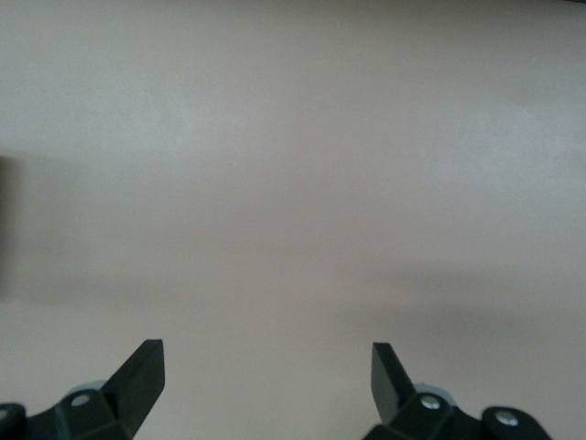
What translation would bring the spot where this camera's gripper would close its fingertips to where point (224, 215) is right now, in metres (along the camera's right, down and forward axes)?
(-0.105, -0.069, 0.417)

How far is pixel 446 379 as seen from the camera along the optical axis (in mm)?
597

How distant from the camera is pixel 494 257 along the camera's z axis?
1.889 ft

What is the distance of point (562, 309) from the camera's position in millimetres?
581

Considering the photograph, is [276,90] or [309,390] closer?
[276,90]

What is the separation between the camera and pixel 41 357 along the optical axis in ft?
2.015

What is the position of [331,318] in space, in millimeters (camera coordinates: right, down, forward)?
(61, 162, 593)

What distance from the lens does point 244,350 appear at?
60.3 centimetres

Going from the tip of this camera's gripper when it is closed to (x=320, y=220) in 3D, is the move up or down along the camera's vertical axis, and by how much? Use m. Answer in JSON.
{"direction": "up", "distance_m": 0.061}

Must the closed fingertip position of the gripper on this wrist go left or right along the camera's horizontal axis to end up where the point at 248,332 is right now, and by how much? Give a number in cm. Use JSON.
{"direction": "left", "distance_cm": 6.8}

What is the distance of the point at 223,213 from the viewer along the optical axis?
1.905 feet

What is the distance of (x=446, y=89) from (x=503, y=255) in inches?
11.13

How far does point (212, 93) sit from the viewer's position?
1.842 ft

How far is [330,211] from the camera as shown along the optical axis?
576 mm

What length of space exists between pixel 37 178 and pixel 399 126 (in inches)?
23.62

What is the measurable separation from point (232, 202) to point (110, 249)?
22.3cm

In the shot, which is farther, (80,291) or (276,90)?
(80,291)

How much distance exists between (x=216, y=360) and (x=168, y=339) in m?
0.091

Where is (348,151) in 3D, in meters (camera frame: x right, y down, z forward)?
(0.085, -0.111, 0.565)

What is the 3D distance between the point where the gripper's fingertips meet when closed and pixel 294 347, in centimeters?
46.2

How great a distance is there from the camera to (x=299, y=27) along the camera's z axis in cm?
54.8

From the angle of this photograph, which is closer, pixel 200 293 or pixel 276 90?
pixel 276 90

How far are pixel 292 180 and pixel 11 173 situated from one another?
46.8 cm

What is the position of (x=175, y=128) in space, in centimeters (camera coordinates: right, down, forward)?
(-19.3, -14.9, 56.9)

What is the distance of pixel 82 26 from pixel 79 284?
0.421 meters
